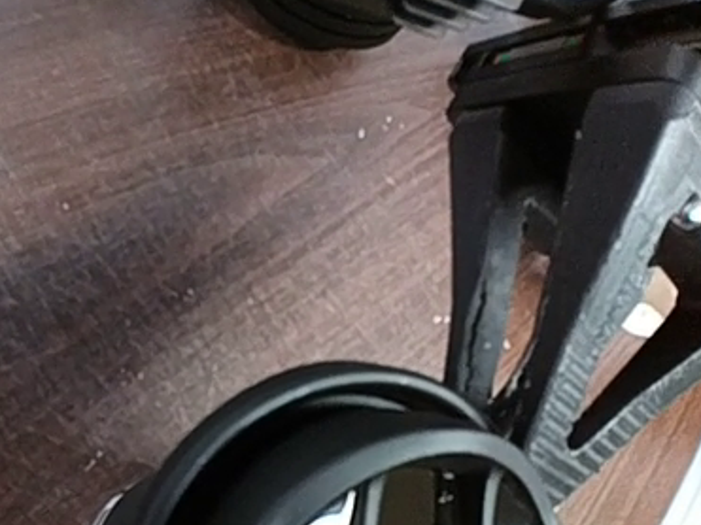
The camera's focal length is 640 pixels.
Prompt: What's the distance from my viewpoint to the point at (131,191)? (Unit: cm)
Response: approximately 21.4 cm

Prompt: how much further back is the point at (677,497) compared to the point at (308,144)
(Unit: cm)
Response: approximately 8.0 cm

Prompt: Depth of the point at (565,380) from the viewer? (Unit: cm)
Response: approximately 10.5 cm

